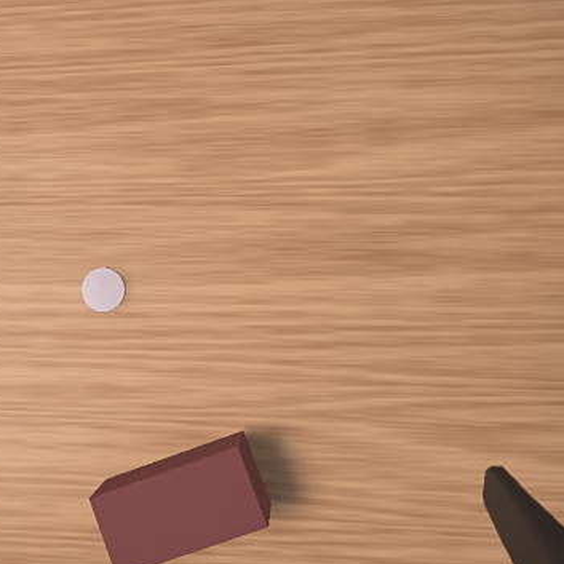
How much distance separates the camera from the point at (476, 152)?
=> 12.1 inches
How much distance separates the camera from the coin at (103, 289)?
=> 12.3 inches
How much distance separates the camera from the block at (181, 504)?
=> 11.4 inches
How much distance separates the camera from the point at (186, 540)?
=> 11.4 inches
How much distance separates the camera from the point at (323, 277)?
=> 12.3 inches
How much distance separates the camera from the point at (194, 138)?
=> 12.3 inches
